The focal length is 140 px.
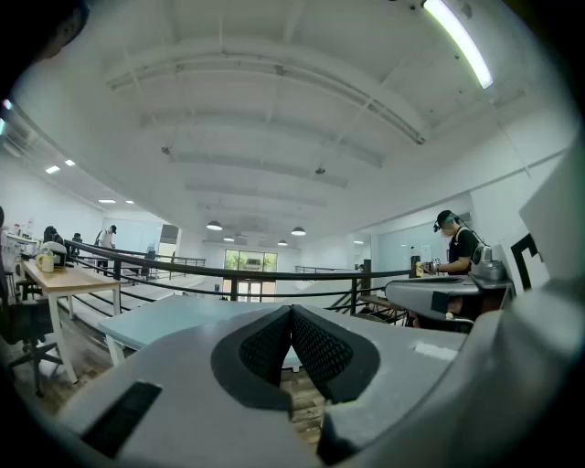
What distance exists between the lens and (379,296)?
1.436 meters

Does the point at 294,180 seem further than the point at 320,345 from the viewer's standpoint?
Yes

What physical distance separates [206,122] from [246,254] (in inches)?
231.99

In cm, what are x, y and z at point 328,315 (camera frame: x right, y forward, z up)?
(2.5, 8.6, -5.7)

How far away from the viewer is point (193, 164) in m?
3.357

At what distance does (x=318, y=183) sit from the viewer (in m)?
4.262

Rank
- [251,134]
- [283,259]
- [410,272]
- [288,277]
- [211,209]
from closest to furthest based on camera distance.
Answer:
1. [288,277]
2. [410,272]
3. [251,134]
4. [211,209]
5. [283,259]

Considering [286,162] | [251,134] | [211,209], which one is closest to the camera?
[251,134]

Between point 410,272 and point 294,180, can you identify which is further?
point 294,180

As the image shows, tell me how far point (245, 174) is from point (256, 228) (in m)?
3.429

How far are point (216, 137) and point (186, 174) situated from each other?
2038 mm

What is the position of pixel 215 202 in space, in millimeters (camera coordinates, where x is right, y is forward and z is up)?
(-3171, 5116, 1301)

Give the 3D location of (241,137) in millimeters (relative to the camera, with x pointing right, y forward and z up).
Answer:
(-1167, 2654, 2205)

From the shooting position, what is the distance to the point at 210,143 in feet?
8.885

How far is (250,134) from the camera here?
2598mm

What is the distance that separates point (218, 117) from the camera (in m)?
2.041

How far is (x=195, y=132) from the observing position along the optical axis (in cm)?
229.0

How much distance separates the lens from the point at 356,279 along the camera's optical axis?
5.312 feet

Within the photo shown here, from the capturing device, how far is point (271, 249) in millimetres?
7143

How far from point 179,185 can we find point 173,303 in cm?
487.6

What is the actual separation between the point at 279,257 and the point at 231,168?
487.1cm

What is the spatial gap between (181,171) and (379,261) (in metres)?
7.702
